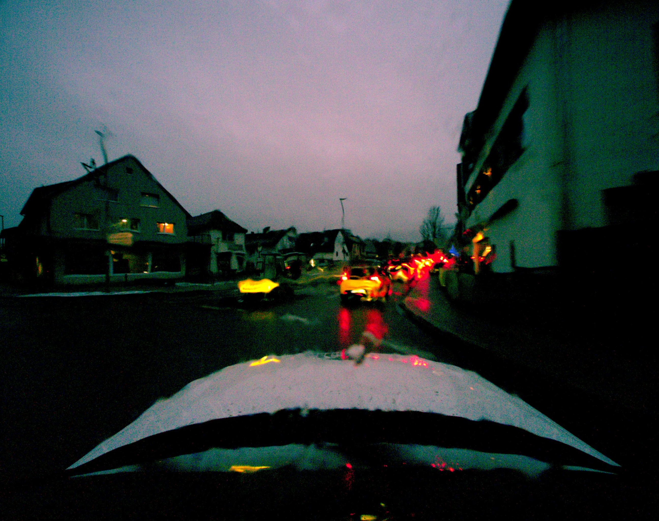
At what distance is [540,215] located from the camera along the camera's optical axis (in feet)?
21.0

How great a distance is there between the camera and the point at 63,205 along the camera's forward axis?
20736 millimetres

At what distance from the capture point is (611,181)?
545 cm

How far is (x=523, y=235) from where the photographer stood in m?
7.63

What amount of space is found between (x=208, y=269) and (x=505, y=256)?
3126 centimetres

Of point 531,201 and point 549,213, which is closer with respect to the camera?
point 549,213

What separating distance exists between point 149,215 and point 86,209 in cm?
466

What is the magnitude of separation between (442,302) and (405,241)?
61.9m

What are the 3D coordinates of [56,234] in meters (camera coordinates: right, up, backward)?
(-22.95, 1.96, -20.36)

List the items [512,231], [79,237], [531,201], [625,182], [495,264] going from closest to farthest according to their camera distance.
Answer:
1. [625,182]
2. [531,201]
3. [512,231]
4. [495,264]
5. [79,237]

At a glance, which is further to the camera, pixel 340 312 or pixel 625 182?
pixel 340 312

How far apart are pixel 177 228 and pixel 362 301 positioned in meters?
26.4

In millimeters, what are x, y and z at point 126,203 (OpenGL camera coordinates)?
(-20265, 5376, -24074)

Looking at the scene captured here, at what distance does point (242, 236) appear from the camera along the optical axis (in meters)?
35.7

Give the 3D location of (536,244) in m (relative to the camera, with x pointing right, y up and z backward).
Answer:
(5.52, 0.38, -6.72)

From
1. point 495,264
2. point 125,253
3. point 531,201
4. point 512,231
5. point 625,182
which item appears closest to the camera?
point 625,182

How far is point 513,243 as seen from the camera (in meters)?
8.51

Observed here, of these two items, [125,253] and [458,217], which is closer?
[125,253]

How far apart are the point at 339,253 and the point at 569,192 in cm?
5484

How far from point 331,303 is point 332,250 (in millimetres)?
48798

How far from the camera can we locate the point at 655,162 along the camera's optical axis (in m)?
5.18

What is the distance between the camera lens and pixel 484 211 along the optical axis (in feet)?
43.3

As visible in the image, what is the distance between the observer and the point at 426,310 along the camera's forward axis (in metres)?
7.30
